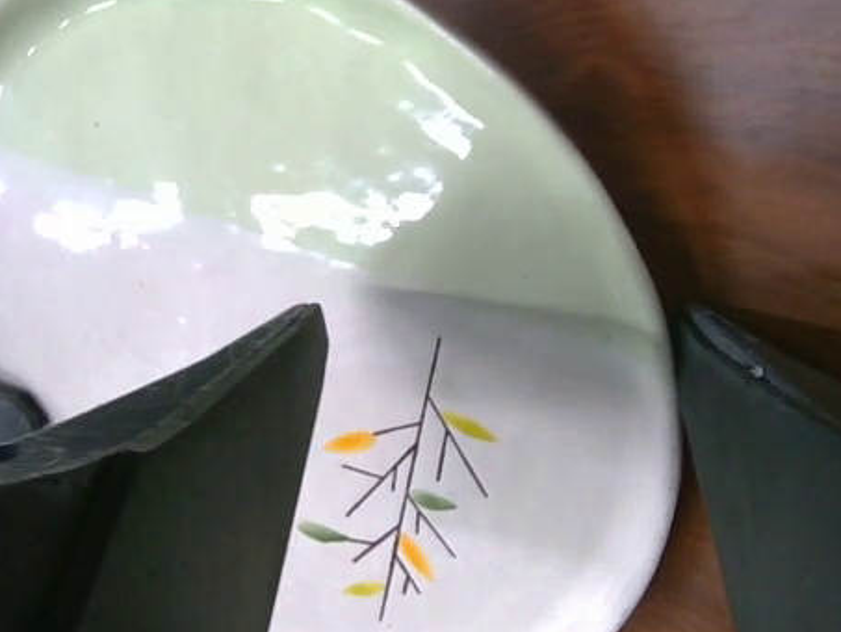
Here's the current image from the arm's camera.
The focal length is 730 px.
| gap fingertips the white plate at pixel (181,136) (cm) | 8.4 |
